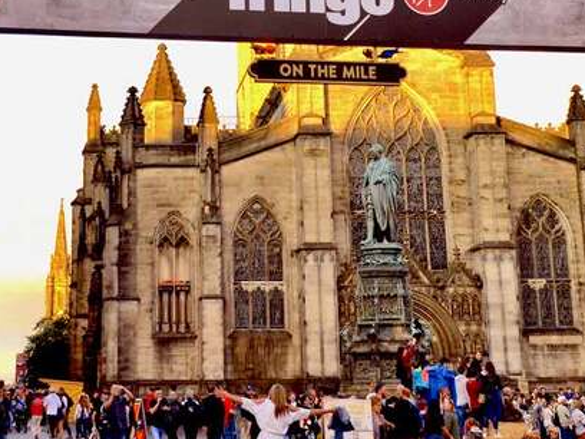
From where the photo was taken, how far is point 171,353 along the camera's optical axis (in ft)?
101

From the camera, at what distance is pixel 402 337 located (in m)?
16.9

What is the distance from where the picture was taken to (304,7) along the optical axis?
9976 millimetres

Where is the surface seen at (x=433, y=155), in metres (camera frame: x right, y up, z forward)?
(5.27, 2.38, 33.44)

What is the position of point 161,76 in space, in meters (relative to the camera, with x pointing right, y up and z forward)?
(-5.40, 5.87, 36.71)

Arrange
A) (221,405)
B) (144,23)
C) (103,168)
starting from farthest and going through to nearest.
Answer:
1. (103,168)
2. (221,405)
3. (144,23)

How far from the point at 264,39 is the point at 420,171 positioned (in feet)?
79.0

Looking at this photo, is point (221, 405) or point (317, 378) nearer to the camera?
point (221, 405)

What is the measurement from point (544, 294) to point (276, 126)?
1144 centimetres

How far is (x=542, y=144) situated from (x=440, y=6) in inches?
975

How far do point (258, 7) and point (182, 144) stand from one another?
22458 millimetres

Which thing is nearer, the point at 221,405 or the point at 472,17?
the point at 472,17

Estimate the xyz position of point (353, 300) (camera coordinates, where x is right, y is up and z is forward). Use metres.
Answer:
(2.09, -2.77, 30.94)

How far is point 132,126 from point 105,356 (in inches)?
317

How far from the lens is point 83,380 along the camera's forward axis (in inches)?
1488

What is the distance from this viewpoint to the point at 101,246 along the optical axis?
3776 cm

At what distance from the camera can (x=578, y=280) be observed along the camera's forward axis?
32.6 m

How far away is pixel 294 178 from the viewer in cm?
3209

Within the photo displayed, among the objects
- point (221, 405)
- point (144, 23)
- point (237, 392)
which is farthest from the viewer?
point (237, 392)

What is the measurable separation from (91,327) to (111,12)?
2864 centimetres

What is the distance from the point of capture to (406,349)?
16.2 metres

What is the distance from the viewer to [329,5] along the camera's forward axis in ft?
32.8

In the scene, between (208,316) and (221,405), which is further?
(208,316)
